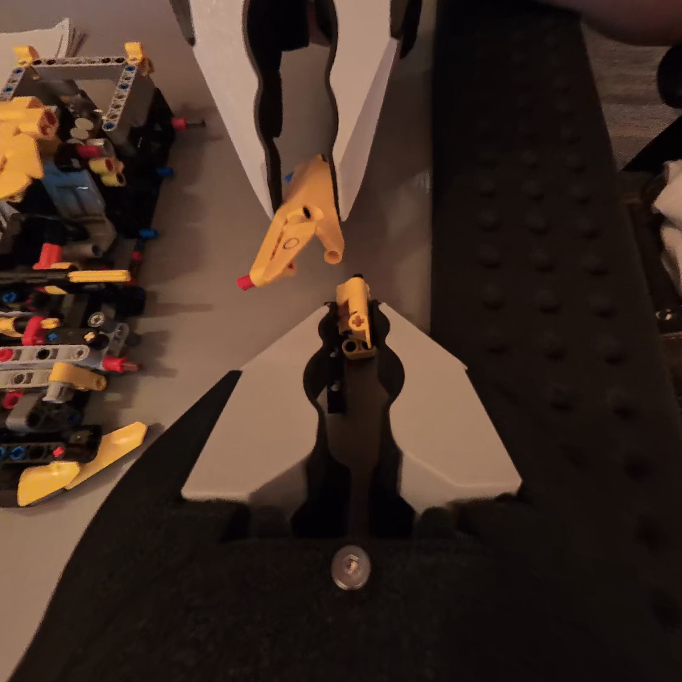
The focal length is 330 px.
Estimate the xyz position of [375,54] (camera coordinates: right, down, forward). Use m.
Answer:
(0.013, -0.100, 0.114)

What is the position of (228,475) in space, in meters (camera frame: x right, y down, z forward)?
(-0.022, 0.027, 0.068)

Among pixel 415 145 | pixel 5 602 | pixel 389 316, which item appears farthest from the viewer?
pixel 415 145

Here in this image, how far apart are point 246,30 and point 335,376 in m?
0.134

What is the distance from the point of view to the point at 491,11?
22.4 cm

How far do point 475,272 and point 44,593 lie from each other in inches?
8.91

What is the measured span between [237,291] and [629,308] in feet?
0.621

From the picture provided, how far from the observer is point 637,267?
14.5 centimetres

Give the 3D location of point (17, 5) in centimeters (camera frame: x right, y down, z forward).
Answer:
(-28.6, -29.7, 30.8)

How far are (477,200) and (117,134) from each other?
192 millimetres

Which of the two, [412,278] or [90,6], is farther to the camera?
[90,6]

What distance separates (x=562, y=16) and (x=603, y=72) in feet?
5.375

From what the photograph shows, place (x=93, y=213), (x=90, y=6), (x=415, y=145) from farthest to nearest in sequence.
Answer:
1. (x=90, y=6)
2. (x=415, y=145)
3. (x=93, y=213)

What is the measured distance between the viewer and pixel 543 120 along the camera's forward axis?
18.3cm

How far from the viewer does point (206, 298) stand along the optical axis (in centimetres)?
18.4

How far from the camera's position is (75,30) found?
0.929ft

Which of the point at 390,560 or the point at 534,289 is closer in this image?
the point at 390,560

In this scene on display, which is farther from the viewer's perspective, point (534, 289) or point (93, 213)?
point (93, 213)

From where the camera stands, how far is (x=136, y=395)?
0.168 metres

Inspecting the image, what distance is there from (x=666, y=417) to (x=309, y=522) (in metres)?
0.147

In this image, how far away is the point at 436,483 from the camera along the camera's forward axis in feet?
0.214

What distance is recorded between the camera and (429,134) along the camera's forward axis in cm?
21.5

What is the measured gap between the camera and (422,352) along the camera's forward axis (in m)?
0.102
